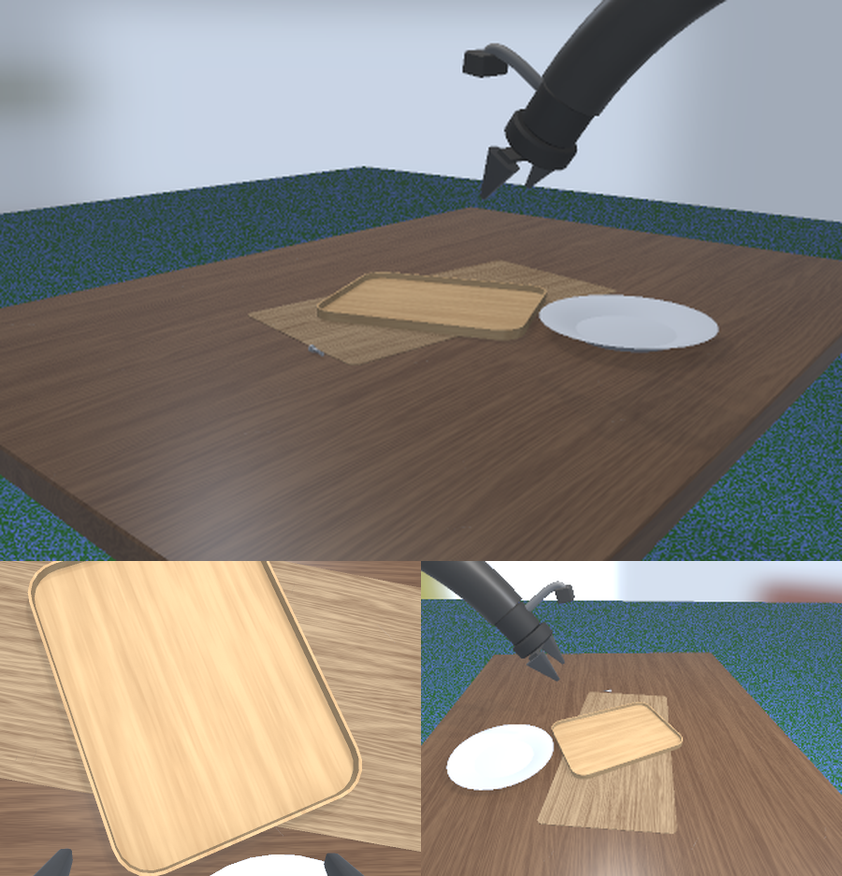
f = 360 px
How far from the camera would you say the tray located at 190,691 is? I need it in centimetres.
28.7 cm

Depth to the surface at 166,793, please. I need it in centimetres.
27.1 cm

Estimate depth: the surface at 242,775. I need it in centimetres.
28.1 cm

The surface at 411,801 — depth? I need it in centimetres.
30.0 cm

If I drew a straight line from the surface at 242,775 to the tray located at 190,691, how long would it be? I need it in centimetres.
7.6 cm

